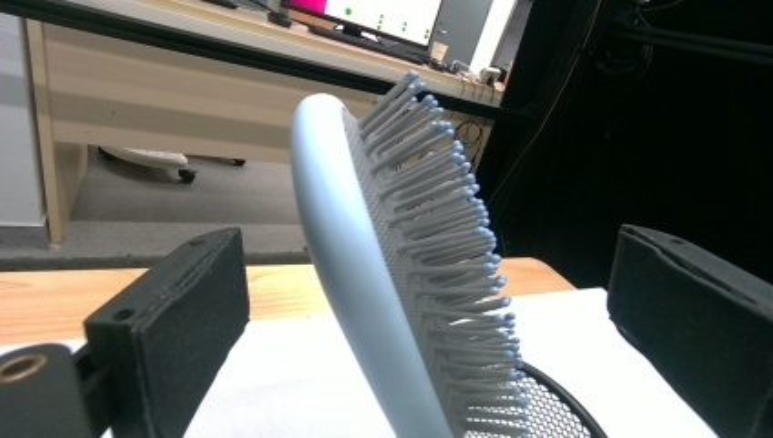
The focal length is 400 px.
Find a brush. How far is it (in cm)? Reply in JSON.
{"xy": [401, 239], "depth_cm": 7.6}
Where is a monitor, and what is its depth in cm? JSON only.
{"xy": [401, 20], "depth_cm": 158.1}
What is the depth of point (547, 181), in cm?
136.4
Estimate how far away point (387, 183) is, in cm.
7.5
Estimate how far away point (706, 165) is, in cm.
102.6
